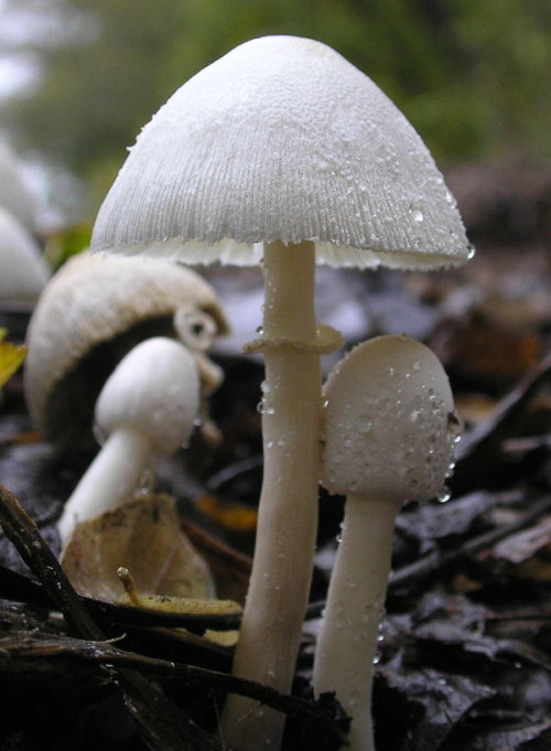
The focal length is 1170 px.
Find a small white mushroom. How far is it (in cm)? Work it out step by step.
Location: (136, 425)
Edge pixels: (63, 546), (182, 345)
Apparent size = √((182 - 63)² + (546 - 345)²) = 234 px
Real size ≈ 3.7 cm
Depth = focal length · real size / apparent size = 1170 · 3.7 / 234 = 18.5 cm
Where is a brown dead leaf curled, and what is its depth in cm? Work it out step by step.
Location: (137, 553)
Edge pixels: (66, 548), (204, 561)
Apparent size = √((204 - 66)² + (561 - 548)²) = 139 px
Real size ≈ 2.0 cm
Depth = focal length · real size / apparent size = 1170 · 2.0 / 139 = 16.8 cm
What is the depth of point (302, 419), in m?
0.155
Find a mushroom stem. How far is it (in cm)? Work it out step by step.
Location: (107, 479)
Edge pixels: (61, 539), (143, 435)
Apparent size = √((143 - 61)² + (539 - 435)²) = 132 px
Real size ≈ 2.1 cm
Depth = focal length · real size / apparent size = 1170 · 2.1 / 132 = 18.6 cm
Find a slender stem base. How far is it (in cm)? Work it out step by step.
Location: (355, 612)
Edge pixels: (346, 747), (368, 500)
Apparent size = √((368 - 346)² + (747 - 500)²) = 248 px
Real size ≈ 3.3 cm
Depth = focal length · real size / apparent size = 1170 · 3.3 / 248 = 15.6 cm
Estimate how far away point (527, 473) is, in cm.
23.4
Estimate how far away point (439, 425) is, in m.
0.150
